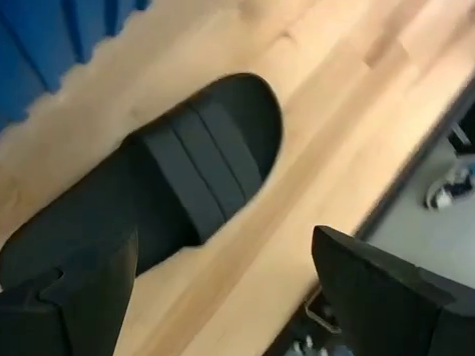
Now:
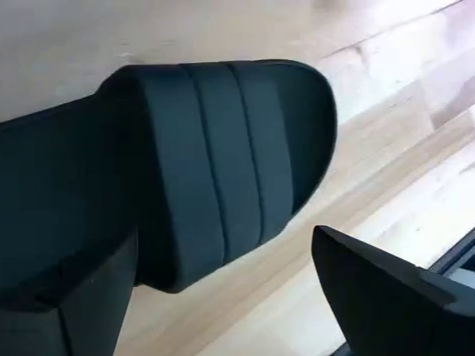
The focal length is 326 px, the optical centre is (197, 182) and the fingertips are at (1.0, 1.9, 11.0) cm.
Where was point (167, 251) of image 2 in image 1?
[190, 225]
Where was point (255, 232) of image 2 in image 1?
[240, 198]
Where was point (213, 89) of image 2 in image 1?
[185, 126]
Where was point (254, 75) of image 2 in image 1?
[207, 104]
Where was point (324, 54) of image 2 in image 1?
[259, 52]
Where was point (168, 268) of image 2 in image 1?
[194, 233]
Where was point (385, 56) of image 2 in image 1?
[310, 30]
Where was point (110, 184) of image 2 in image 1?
[147, 198]
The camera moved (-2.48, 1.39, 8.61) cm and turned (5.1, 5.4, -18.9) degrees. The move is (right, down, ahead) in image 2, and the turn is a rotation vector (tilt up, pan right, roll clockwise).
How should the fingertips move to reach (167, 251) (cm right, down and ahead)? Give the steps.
Same point in image 1: (190, 225)
Lens distortion: small
With the camera's turn undone = (190, 225) rotated by (-5.1, -5.4, 18.9) degrees = (141, 245)
Shift in x = 141 - 167 = -26 px
Pixels from centre = 141 - 197 = -56 px
Depth = (focal length * move right - pixels from centre * move ahead) / shift = (326 * (-2.48) - (-56) * 8.61) / (-26) = (-808.48 - (-482.16)) / (-26) = -326.32 / (-26) = 12.6 cm
Right of the camera = (x - centre x) * depth / focal length = (167 - 197) * 12.6 / 326 = -1.2 cm
Down from the camera = (y - centre y) * depth / focal length = (251 - 182) * 12.6 / 326 = 2.7 cm
From the fingertips = (right, down, depth) - fingertips = (-1.2, 2.7, 12.6) - (1.0, 1.9, 11.0) = (-2.2, 0.8, 1.6) cm
Would the fingertips close on that exact spot? maybe
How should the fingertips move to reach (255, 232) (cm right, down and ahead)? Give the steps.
Same point in image 1: (240, 198)
Lens distortion: small
With the camera's turn undone = (240, 198) rotated by (-5.1, -5.4, 18.9) degrees = (198, 235)
Shift in x = 198 - 255 = -57 px
Pixels from centre = 198 - 197 = 1 px
Depth = (focal length * move right - pixels from centre * move ahead) / shift = (326 * (-2.48) - 1 * 8.61) / (-57) = (-808.48 - 8.61) / (-57) = -817.09 / (-57) = 14.3 cm
Right of the camera = (x - centre x) * depth / focal length = (255 - 197) * 14.3 / 326 = 2.5 cm
Down from the camera = (y - centre y) * depth / focal length = (232 - 182) * 14.3 / 326 = 2.2 cm
From the fingertips = (right, down, depth) - fingertips = (2.5, 2.2, 14.3) - (1.0, 1.9, 11.0) = (1.5, 0.3, 3.3) cm
Would the fingertips close on that exact spot? no
